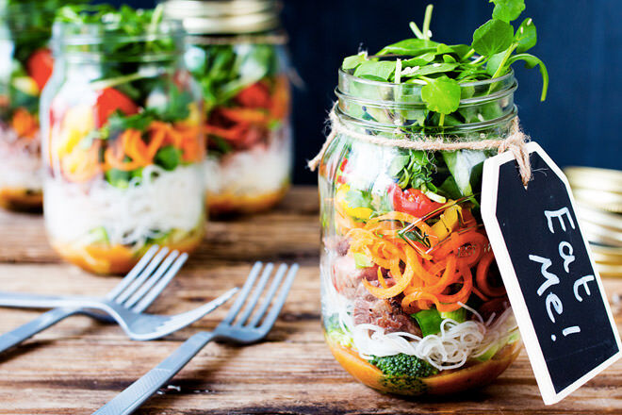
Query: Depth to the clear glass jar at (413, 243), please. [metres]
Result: 0.399
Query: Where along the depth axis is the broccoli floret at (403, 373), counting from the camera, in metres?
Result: 0.413
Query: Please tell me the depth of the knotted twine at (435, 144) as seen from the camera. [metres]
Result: 0.395
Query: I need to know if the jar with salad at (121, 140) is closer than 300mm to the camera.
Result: No.
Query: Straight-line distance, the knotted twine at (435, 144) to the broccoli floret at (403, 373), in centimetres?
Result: 9.7
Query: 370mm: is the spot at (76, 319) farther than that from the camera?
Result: Yes.
